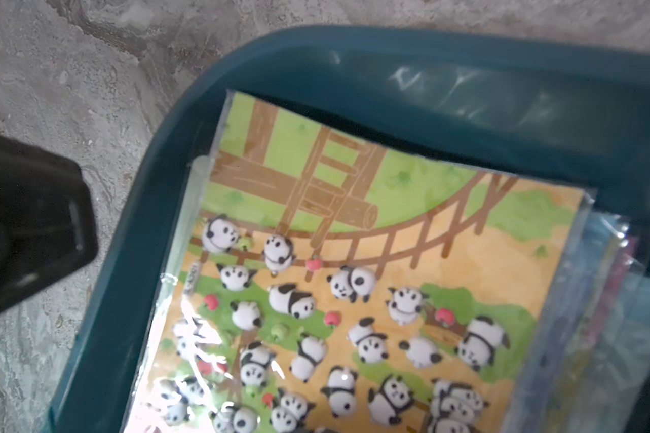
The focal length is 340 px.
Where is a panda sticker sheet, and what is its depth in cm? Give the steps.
Pixel: (353, 293)
Endpoints: (152, 326), (501, 424)
Apparent size = √((501 - 152)² + (424 - 326)²) = 362 px
Physical size ≈ 10.2 cm
Depth = focal length × physical size / apparent size = 340 × 10.2 / 362 = 9.6 cm
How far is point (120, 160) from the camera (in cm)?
21.9
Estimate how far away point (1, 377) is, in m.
0.25
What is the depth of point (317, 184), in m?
0.10
